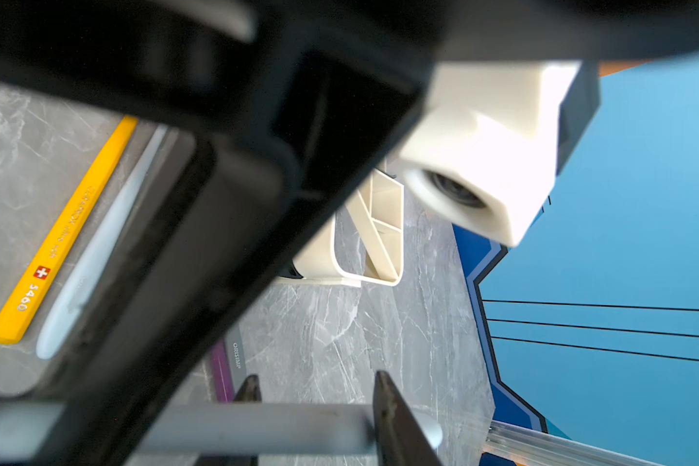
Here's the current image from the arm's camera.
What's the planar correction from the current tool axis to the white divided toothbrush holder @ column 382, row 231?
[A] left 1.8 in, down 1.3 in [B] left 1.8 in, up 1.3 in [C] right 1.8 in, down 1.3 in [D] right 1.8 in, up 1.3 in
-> C
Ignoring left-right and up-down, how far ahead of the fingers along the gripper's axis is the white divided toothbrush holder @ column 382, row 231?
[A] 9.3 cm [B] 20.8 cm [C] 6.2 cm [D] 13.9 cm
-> D
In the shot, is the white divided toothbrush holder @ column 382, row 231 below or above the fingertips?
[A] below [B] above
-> B
